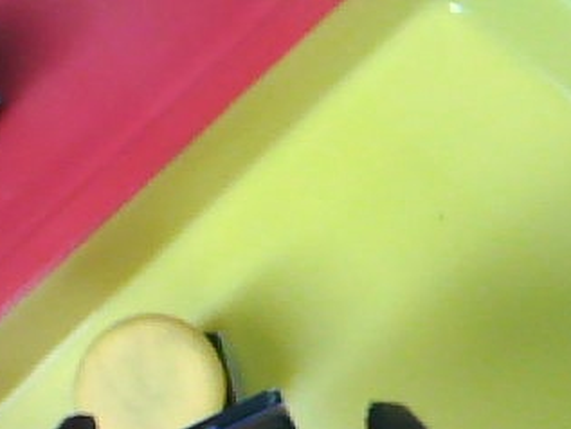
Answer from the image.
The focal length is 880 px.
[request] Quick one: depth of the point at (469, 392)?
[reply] 11.0 inches
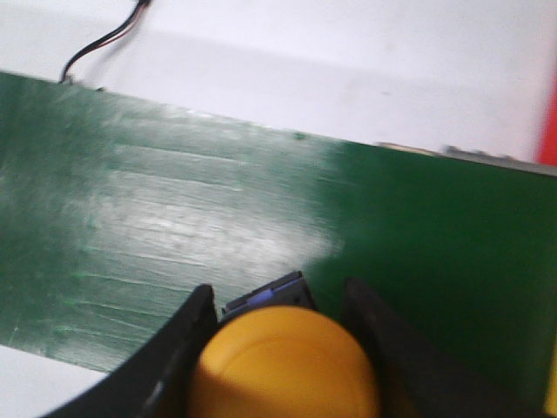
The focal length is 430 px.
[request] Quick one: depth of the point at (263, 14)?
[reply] 12.6 inches
